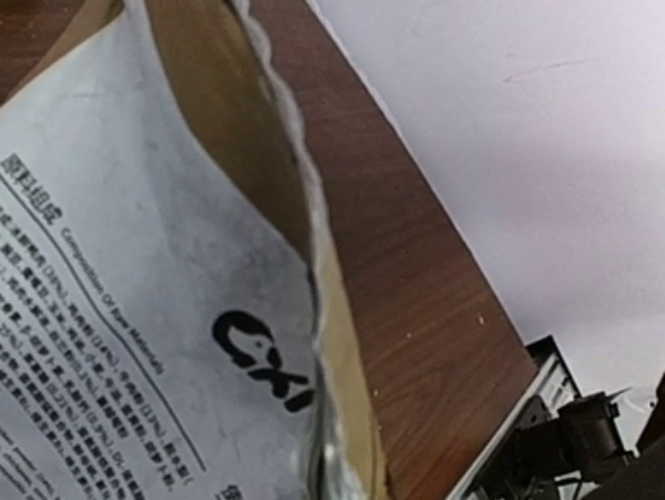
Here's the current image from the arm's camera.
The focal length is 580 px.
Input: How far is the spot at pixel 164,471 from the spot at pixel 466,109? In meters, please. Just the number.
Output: 0.697
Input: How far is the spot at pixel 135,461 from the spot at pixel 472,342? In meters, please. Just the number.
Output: 0.548
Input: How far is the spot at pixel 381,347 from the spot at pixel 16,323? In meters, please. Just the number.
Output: 0.423
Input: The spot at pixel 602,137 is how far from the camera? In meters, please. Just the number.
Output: 0.654
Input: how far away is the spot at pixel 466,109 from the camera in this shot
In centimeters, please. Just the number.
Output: 74.8
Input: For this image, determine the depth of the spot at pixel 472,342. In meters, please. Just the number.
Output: 0.639
